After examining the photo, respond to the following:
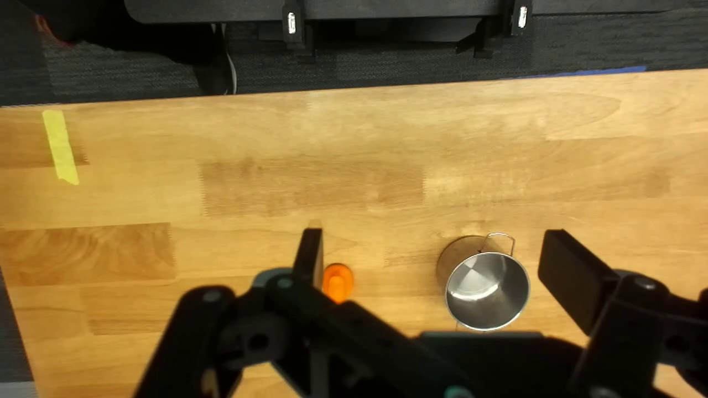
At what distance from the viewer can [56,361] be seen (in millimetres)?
567

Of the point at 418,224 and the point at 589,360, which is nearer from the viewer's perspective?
the point at 589,360

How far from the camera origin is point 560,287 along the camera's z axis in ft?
0.477

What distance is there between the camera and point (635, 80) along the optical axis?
18.07 inches

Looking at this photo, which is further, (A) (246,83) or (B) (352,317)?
(A) (246,83)

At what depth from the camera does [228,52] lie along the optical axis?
47.34 inches

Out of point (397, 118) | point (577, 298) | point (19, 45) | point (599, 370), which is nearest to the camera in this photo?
point (599, 370)

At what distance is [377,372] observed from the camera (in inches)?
3.04

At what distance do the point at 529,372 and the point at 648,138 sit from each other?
50.6 cm

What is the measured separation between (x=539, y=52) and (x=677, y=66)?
413 mm

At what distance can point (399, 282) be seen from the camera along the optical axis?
0.523 m

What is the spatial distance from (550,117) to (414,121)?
15.7 cm

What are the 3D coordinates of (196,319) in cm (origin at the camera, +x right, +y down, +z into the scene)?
(-3.8, 2.9, 9.8)

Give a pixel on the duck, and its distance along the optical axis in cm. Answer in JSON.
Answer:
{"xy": [337, 282], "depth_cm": 48.0}

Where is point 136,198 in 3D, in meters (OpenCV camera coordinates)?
(-0.272, -0.002, 0.506)

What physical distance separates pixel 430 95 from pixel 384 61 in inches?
31.29

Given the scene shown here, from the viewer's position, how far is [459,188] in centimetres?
49.2

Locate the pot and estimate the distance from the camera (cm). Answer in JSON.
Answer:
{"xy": [487, 291], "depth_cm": 51.3}

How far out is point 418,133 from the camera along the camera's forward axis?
1.564 ft
